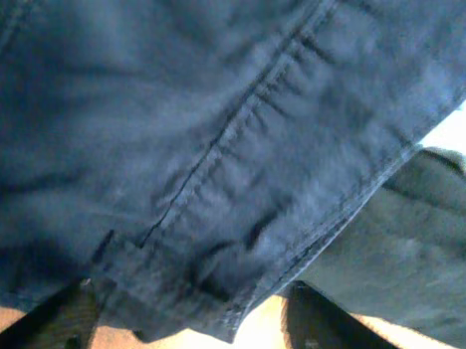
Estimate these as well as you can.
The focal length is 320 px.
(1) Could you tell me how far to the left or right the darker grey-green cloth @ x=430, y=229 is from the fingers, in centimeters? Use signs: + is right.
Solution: 8
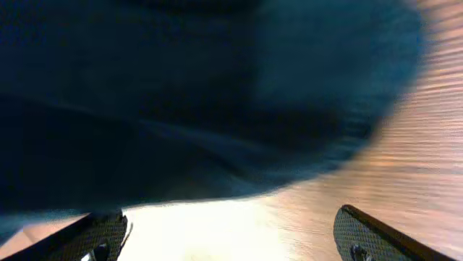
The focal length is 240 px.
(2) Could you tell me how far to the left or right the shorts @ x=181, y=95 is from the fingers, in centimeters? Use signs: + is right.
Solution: -2
